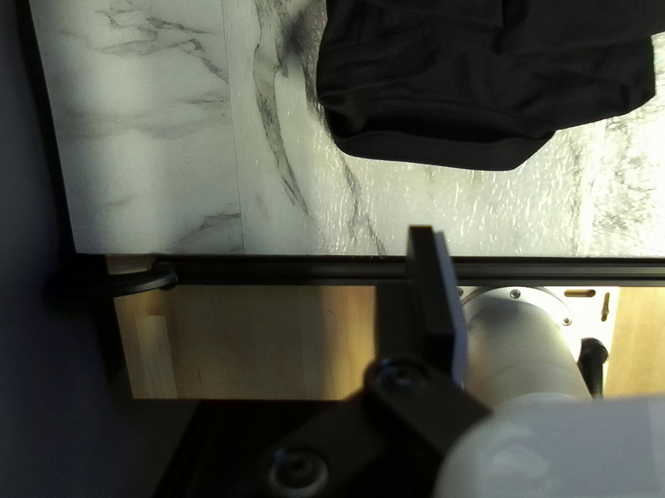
<question>Camera-to-surface at [202, 455] range? Tell me briefly.</question>
<answer>About 36.7 inches.</answer>
<question>How far does the camera sit from the surface at [646, 84]? Tell me briefly.</question>
<answer>The depth is 19.8 inches.</answer>
<question>How far does the camera sit from the surface at [498, 75]? Tell me briefly.</question>
<answer>It's 19.9 inches away.</answer>
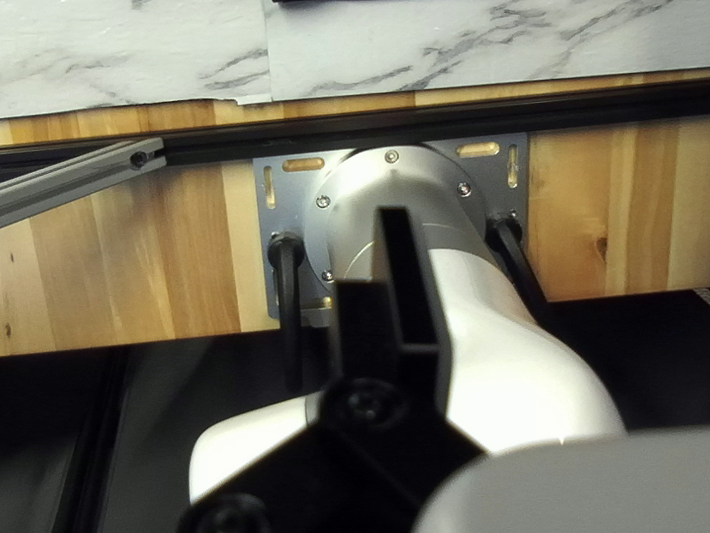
<question>Camera-to-surface at [475, 247] range? Tell me briefly.</question>
<answer>About 18.2 inches.</answer>
<question>How far does the camera sit from the surface at [576, 389]? Tell me briefly.</question>
<answer>The depth is 13.9 inches.</answer>
<question>How far does the camera sit from the surface at [224, 316]? Tell me briefly.</question>
<answer>It's 25.8 inches away.</answer>
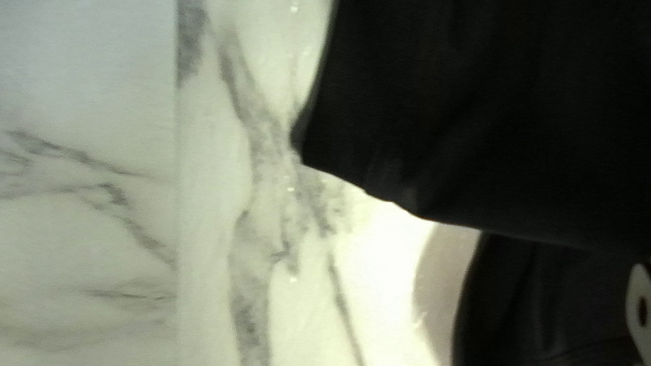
<question>Camera-to-surface at [357, 73] range? Tell me briefly.</question>
<answer>About 10.2 inches.</answer>
<question>How far does the camera sit from the surface at [259, 267]? Tell me briefly.</question>
<answer>The depth is 11.7 inches.</answer>
<question>How far does the camera sit from the surface at [426, 120]? Tell me briefly.</question>
<answer>It's 9.6 inches away.</answer>
